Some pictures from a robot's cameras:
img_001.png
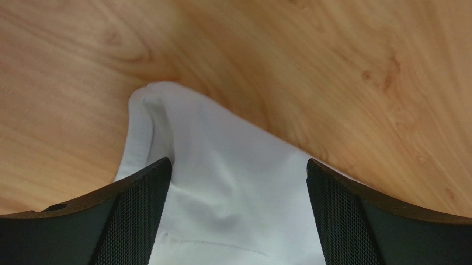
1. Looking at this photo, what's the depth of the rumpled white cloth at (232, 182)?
~168 millimetres
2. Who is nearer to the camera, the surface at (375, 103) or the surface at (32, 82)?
the surface at (32, 82)
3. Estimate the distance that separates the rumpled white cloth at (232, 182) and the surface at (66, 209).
~107 millimetres
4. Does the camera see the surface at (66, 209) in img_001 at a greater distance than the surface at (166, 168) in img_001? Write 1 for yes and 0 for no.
0
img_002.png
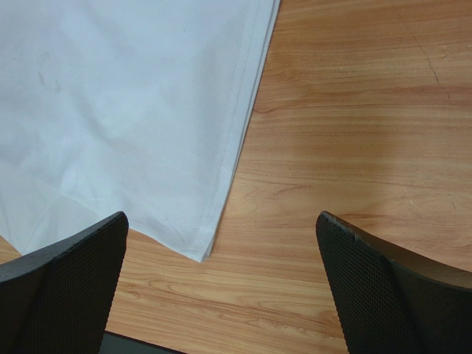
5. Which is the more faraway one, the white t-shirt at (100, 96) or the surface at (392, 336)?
the white t-shirt at (100, 96)
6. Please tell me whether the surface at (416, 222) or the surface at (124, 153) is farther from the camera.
the surface at (124, 153)
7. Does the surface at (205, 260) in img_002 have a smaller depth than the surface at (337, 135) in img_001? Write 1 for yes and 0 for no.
0
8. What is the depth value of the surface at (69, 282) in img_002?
~90 millimetres
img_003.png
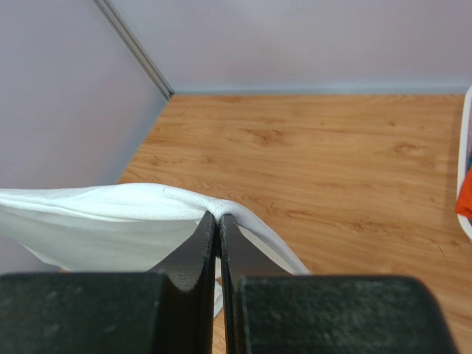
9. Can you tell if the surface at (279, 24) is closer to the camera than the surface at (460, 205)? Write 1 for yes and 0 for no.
0
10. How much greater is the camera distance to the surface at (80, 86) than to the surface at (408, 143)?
~217 millimetres
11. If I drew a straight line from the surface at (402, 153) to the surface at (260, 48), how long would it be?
~425 millimetres
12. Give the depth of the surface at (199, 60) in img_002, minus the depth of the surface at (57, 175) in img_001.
129 millimetres
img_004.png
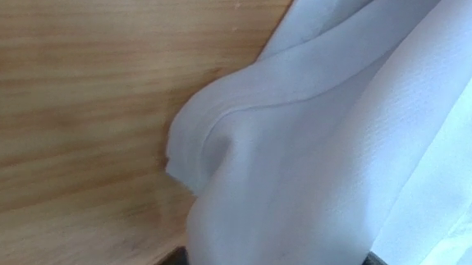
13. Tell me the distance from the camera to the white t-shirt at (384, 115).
~124 millimetres
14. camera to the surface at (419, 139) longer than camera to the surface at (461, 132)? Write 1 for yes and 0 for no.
0
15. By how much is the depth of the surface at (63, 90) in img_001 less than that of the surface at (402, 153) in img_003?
525 millimetres
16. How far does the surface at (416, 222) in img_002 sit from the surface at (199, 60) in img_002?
~213 millimetres
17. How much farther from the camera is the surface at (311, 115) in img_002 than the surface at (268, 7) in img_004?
107 millimetres
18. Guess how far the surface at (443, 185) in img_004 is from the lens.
~180 millimetres
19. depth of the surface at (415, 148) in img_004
~128 millimetres
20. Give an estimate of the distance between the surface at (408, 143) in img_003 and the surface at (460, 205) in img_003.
~228 millimetres
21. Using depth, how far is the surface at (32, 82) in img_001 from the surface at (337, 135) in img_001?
~188 millimetres
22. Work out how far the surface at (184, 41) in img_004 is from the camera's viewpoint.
~130 millimetres
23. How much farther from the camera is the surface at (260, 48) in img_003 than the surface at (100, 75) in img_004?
692 millimetres
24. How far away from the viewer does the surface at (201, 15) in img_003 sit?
~797 millimetres
